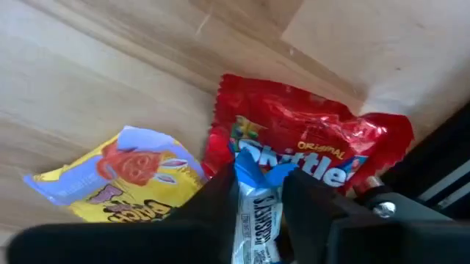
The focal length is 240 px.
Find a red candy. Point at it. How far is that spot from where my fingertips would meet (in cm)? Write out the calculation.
Where the fingertips would meet: pixel (262, 172), depth ~ 10.9 cm
Red candy: pixel (296, 127), depth ~ 9.1 cm
Ahead = object depth - fingertip depth = 9.1 - 10.9 = -1.8 cm
Right of the fingertips ~ 1.1 cm
Down from the fingertips ~ -2.0 cm
Distance = sqrt(ahead**2 + right**2 + down**2) = sqrt((-1.8)**2 + 1.1**2 + (-2.0)**2) = 2.9 cm
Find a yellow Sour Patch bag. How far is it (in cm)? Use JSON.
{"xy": [126, 184], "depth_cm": 10.0}
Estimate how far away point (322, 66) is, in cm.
9.2
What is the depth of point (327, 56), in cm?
9.0
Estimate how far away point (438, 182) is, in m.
0.11
